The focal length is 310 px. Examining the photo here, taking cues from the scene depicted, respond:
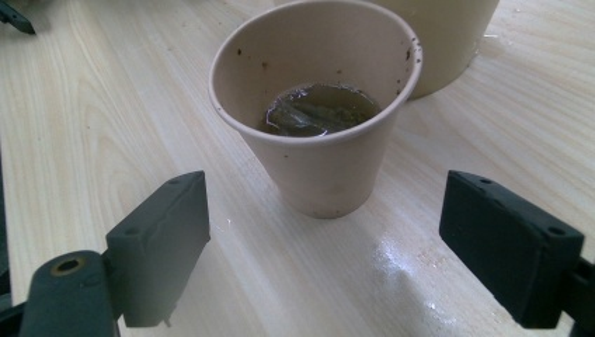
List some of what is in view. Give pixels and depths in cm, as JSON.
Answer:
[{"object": "cup", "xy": [319, 106], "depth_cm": 15.1}]

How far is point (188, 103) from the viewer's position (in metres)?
0.226

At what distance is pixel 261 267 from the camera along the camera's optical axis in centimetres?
15.3

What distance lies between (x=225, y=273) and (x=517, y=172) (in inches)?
6.27

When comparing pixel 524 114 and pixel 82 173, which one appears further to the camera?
pixel 82 173

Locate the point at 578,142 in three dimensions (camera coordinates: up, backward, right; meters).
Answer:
(0.014, -0.161, 0.149)

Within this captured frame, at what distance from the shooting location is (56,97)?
10.13 inches

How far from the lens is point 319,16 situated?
0.421 ft

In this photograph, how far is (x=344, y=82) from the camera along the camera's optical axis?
0.150 meters

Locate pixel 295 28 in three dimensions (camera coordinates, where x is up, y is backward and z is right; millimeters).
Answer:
(61, -132, -1)

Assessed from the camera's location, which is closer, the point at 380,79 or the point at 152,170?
the point at 380,79

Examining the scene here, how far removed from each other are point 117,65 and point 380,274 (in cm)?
27.3

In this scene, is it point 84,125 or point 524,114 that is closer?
point 524,114

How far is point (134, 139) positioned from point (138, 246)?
6.98 inches

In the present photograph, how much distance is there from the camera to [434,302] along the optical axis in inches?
5.22

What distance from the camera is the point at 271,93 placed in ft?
0.487

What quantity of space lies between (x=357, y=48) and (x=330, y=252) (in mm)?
96

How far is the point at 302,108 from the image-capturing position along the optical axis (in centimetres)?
15.1
